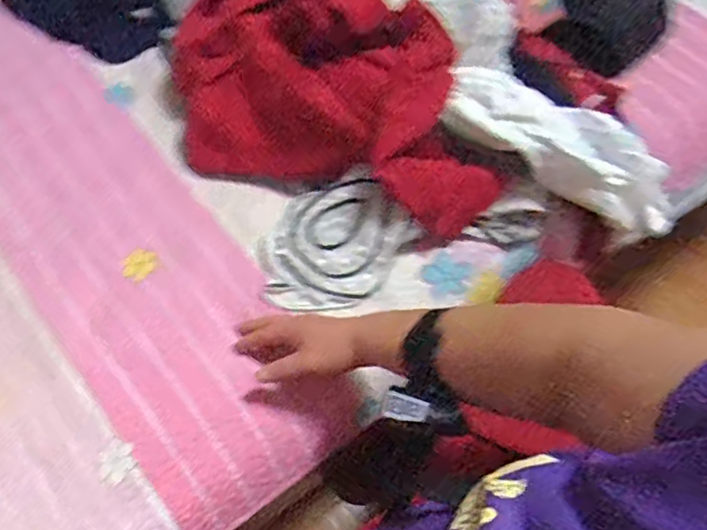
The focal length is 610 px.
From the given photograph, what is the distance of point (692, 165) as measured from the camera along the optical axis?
3.258ft

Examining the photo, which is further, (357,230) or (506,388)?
(357,230)

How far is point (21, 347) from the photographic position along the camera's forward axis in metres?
0.599

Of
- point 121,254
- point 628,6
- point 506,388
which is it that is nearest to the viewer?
point 506,388

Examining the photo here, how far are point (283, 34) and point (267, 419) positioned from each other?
434 mm

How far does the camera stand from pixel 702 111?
91.1cm

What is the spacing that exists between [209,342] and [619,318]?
391 mm

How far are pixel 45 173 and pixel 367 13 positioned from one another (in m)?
0.429

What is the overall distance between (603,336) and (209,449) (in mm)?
374

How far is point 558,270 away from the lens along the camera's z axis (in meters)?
0.805

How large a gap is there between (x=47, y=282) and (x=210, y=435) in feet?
0.859

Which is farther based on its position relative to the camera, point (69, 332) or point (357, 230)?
point (357, 230)

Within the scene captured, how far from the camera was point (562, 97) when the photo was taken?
2.803ft

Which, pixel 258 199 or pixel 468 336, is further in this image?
pixel 258 199

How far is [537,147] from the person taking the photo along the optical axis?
707 millimetres

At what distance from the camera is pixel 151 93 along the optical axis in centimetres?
79.7

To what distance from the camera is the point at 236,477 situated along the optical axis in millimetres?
601

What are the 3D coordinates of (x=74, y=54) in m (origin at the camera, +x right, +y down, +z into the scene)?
(-0.394, -0.296, 0.843)

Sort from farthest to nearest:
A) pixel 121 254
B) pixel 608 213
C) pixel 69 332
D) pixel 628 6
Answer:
pixel 628 6
pixel 608 213
pixel 121 254
pixel 69 332

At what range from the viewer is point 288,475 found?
63.8 centimetres

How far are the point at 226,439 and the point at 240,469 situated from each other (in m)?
0.034

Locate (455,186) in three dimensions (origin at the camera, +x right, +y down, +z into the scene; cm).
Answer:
(11.2, -8.6, 75.5)

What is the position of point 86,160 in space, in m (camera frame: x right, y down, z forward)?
(-0.348, -0.136, 0.763)
